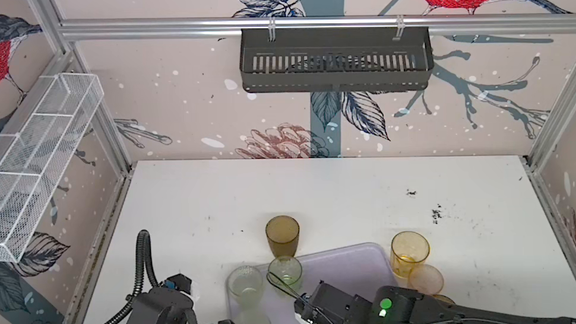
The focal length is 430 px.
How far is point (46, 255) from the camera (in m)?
0.93
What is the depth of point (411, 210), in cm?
112.3
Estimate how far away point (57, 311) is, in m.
0.96
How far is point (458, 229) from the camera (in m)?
1.09
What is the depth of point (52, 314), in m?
0.95
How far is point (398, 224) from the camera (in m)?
1.09
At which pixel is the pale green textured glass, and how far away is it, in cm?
(247, 283), 93.0 cm
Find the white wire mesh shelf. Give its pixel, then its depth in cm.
(9, 206), 73.6 cm
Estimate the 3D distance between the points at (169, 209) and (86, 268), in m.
0.24
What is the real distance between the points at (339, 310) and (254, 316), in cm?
27.6
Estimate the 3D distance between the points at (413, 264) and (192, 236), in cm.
53.6
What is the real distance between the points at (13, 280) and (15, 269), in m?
0.02
